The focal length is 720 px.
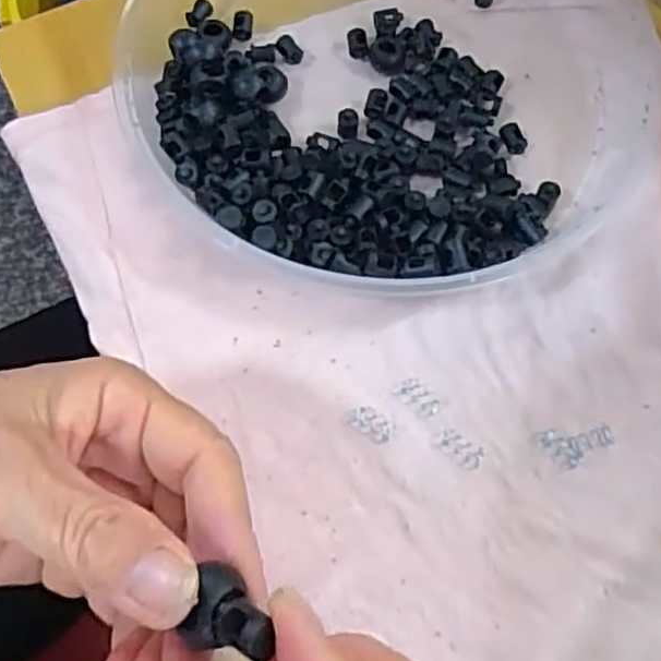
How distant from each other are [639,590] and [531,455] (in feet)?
0.18

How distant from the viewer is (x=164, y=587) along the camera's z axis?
179 millimetres

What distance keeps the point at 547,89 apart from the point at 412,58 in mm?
68

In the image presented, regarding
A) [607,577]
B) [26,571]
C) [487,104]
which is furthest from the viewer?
[487,104]

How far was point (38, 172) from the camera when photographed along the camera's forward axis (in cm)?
31.6

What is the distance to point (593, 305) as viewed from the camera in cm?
29.8

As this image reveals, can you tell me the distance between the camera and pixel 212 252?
30.7cm

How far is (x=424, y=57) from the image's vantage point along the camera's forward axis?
1.091 feet

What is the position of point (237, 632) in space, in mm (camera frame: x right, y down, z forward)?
(-20, 64, 173)

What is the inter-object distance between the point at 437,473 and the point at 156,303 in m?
0.13

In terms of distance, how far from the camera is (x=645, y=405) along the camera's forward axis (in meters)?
0.29

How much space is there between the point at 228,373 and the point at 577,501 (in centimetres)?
13.9

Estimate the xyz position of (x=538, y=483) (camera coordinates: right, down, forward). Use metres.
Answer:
(0.077, 0.054, 0.277)

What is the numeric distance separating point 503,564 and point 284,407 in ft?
0.31

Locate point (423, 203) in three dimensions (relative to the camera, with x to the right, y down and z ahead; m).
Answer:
(0.040, -0.056, 0.304)

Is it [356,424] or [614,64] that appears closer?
[356,424]

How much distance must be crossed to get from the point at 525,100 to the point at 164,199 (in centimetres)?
17.9

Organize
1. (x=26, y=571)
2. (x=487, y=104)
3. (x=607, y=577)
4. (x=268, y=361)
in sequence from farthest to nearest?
(x=487, y=104) → (x=268, y=361) → (x=607, y=577) → (x=26, y=571)

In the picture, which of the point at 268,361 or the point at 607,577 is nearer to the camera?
the point at 607,577

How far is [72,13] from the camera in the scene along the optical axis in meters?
0.35

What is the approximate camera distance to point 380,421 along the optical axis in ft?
0.93

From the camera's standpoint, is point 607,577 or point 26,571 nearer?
point 26,571

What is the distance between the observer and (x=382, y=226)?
29.4 cm
